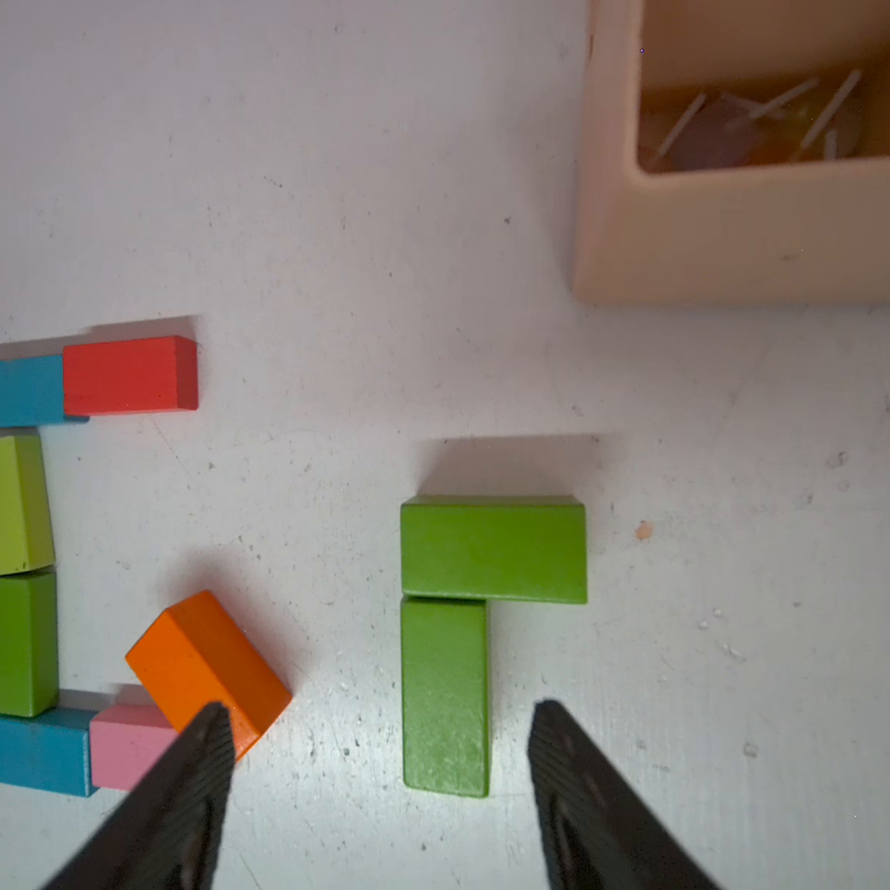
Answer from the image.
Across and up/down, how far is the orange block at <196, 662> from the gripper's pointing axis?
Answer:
Left by 7.5cm / down by 7.0cm.
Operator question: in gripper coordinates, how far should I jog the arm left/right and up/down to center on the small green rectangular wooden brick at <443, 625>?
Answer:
Right by 1.8cm / down by 4.0cm.
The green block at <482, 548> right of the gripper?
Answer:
Yes.
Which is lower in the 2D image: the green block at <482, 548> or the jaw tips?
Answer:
The jaw tips.
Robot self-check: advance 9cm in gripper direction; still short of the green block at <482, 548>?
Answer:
No.
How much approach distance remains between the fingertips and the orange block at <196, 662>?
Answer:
7.5cm.
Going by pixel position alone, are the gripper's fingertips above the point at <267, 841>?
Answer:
Yes.
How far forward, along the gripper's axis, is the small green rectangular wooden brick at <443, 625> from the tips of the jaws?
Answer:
6.4cm.
